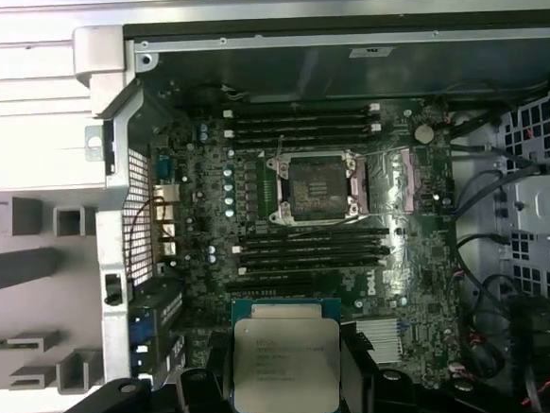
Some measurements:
[request] Is the gap between the camera and pixel (420,339) smaller than 0.68 metres? Return JSON.
[reply] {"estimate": true}
[request] Can you tell how far pixel (429,163) is from the camera? Use m. Return JSON.
[reply] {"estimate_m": 0.398}
[request] Give an estimate of the distance between pixel (429,163) and pixel (28,90). Use m. Return JSON.
[reply] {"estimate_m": 0.439}
[request] Any idea how far pixel (461,74) is from pixel (307,104)? Use m. Return JSON.
[reply] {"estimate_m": 0.146}
[request] What is the true 3D distance from pixel (266,310) to pixel (469,48)? Use m. Return JSON.
[reply] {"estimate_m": 0.243}
